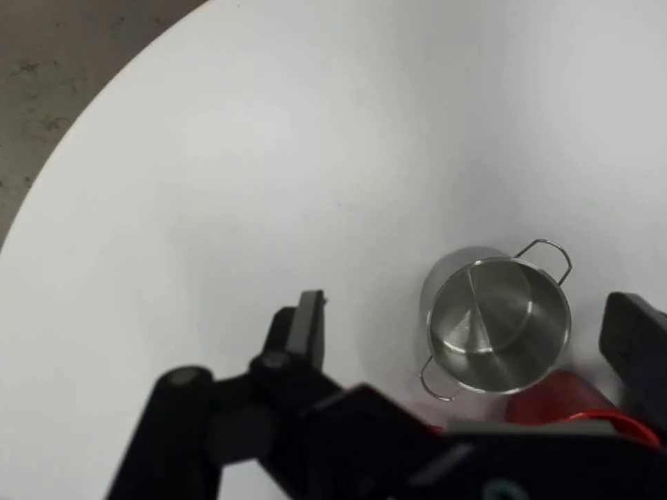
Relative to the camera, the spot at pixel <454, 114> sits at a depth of 380 mm.
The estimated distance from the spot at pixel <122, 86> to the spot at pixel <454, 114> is 253 mm.
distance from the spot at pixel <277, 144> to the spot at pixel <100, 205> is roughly 150 mm
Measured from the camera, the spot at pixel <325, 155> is 393 mm away.
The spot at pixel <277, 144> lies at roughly 396 mm from the camera.
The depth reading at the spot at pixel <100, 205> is 417 mm.
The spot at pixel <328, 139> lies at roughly 391 mm from the camera.
